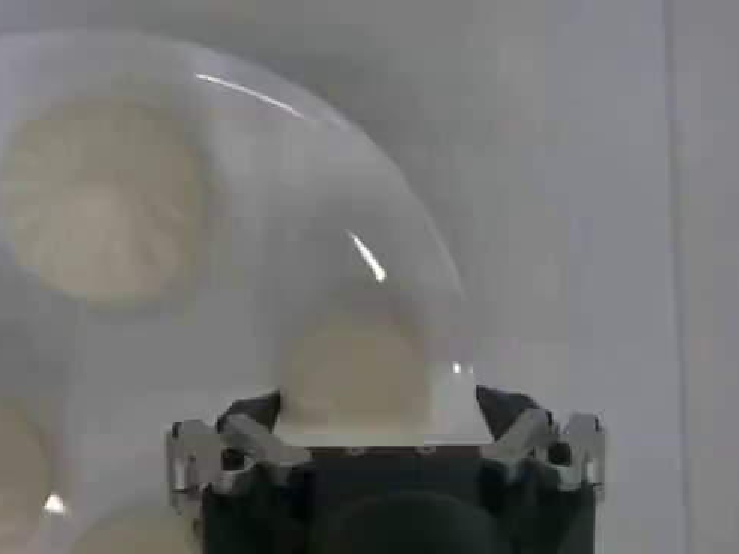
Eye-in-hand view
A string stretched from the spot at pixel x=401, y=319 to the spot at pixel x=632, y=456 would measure 200 mm.
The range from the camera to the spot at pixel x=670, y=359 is 345 mm.
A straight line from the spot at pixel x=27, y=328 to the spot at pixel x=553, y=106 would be 300 mm long.
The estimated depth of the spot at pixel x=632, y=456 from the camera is 331 mm.
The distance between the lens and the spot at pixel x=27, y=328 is 197 mm.
